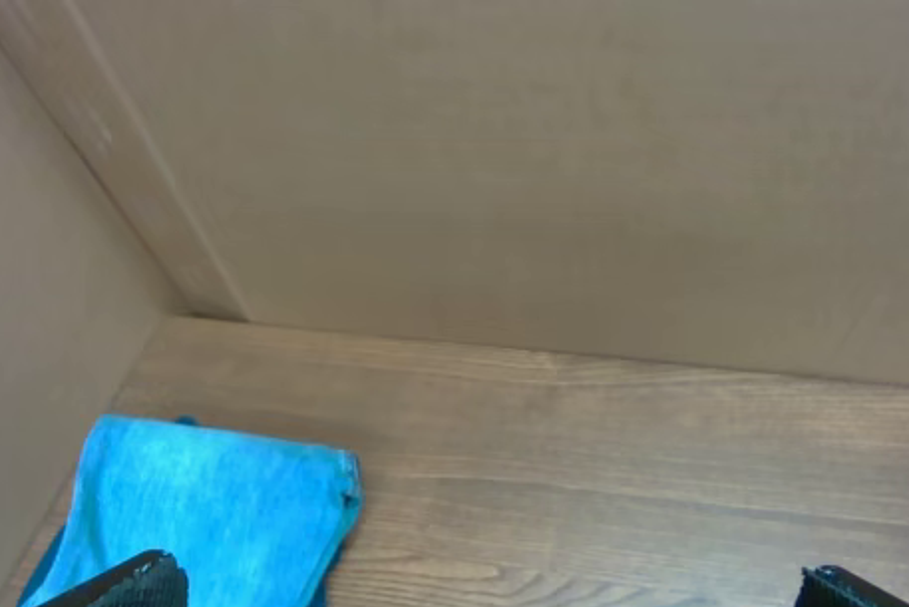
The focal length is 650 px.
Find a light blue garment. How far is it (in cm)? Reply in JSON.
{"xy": [239, 500], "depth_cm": 55.5}
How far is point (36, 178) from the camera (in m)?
0.599
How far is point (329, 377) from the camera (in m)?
0.745
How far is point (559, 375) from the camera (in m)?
0.728
